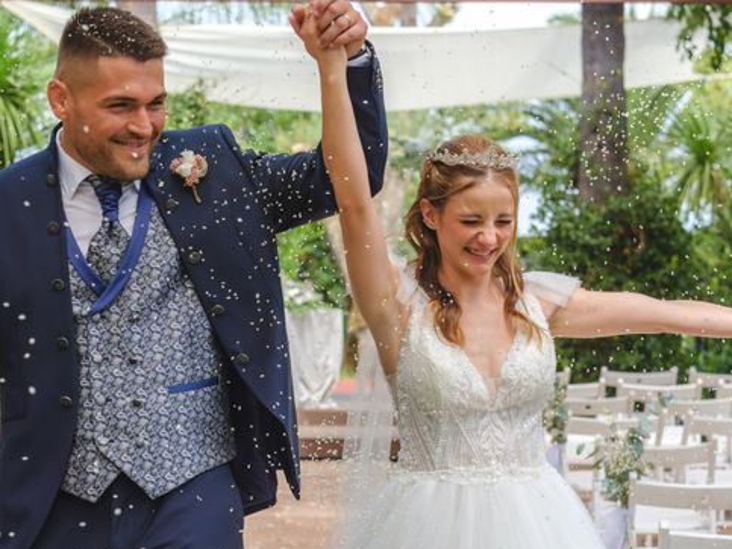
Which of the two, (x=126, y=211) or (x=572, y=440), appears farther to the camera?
(x=572, y=440)

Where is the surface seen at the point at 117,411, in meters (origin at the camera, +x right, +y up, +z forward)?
(-0.45, -0.25, 3.00)

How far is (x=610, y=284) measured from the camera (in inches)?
554

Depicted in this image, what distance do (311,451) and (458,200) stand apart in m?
7.85

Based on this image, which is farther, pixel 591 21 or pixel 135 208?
pixel 591 21

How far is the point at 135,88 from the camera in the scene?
3.04 m

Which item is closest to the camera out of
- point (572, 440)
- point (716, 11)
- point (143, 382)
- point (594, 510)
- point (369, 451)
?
point (143, 382)

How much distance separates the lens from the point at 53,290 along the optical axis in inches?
120

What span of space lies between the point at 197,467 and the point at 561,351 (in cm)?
1082

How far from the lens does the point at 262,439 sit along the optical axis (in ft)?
10.2

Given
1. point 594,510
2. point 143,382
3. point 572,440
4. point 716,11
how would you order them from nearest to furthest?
point 143,382, point 594,510, point 572,440, point 716,11

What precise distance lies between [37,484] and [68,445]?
0.09 m

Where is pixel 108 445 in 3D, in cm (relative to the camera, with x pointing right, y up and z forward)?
(-46, -31, 299)

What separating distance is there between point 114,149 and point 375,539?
1.29 m

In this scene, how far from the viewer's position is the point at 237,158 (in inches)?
127

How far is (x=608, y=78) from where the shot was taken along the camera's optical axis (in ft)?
48.8

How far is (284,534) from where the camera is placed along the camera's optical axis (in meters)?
9.12

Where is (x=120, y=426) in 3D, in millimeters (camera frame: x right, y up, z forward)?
(-441, -274, 2994)

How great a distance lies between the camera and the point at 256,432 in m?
3.10

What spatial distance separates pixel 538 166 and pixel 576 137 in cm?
90

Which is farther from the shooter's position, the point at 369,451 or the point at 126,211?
the point at 369,451

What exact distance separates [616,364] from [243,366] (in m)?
10.4

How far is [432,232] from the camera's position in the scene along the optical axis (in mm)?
3939
